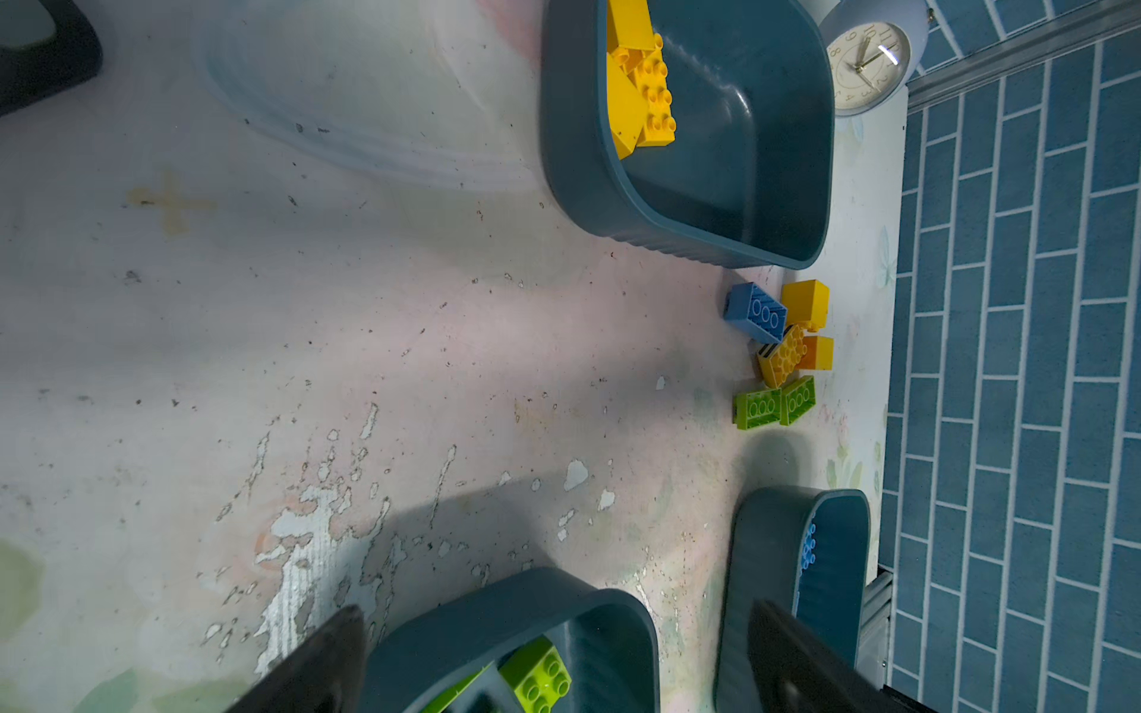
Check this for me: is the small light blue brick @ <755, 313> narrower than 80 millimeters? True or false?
True.

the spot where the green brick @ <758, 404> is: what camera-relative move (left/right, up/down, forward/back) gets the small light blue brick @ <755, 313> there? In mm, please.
Right 19 millimeters, down 77 millimeters and forward 31 millimeters.

